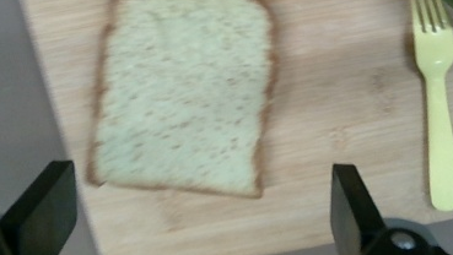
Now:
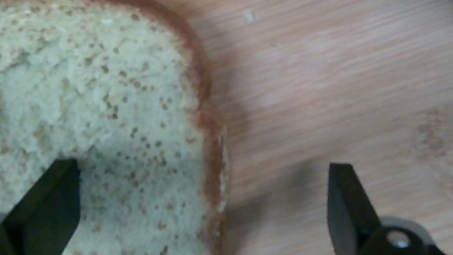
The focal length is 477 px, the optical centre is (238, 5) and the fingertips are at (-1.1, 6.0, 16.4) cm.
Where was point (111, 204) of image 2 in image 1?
[216, 93]
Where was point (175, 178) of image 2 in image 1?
[252, 83]
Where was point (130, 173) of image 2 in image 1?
[229, 79]
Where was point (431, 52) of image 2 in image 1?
[385, 38]
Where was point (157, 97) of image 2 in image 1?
[252, 42]
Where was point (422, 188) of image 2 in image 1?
[369, 107]
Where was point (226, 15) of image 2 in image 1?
[287, 4]
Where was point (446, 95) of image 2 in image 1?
[388, 61]
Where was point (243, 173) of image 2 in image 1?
[280, 88]
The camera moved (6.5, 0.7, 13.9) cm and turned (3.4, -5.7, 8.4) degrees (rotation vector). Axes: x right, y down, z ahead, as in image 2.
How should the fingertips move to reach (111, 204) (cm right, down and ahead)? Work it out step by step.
In image 1: (216, 93)
Lens distortion: small
Without the rotation = (216, 93) rotated by (-3.4, 5.7, -8.4) degrees = (279, 122)
Parallax in x = 279 - 111 = 168 px
Pixels from centre = 279 - 238 = 41 px
Depth = (focal length · move right - pixels from centre · move ahead) / parallax = (477 · 6.5 - 41 · 13.9) / 168 = (3100.5 - 569.9) / 168 = 2530.6 / 168 = 15.1 cm
Right of the camera = (x - centre x) · depth / focal length = (111 - 238) · 15.1 / 477 = -4.0 cm
Down from the camera = (y - centre y) · depth / focal length = (204 - 5) · 15.1 / 477 = 6.3 cm
From the fingertips = (right, down, depth) - fingertips = (-4.0, 6.3, 15.1) - (-1.1, 6.0, 16.4) = (-2.9, 0.3, -1.3) cm
If I closed now, would that point be between the fingertips? maybe
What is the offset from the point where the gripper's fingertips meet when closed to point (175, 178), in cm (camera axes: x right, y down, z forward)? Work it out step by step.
In image 1: (252, 83)
Lens distortion: small
Without the rotation = (252, 83) rotated by (-3.4, 5.7, -8.4) degrees = (314, 107)
Parallax in x = 314 - 175 = 139 px
Pixels from centre = 314 - 238 = 76 px
Depth = (focal length · move right - pixels from centre · move ahead) / parallax = (477 · 6.5 - 76 · 13.9) / 139 = (3100.5 - 1056.4) / 139 = 2044.1 / 139 = 14.7 cm
Right of the camera = (x - centre x) · depth / focal length = (175 - 238) · 14.7 / 477 = -1.9 cm
Down from the camera = (y - centre y) · depth / focal length = (178 - 5) · 14.7 / 477 = 5.3 cm
From the fingertips = (right, down, depth) - fingertips = (-1.9, 5.3, 14.7) - (-1.1, 6.0, 16.4) = (-0.8, -0.7, -1.7) cm
If I closed now, would that point be between the fingertips? yes
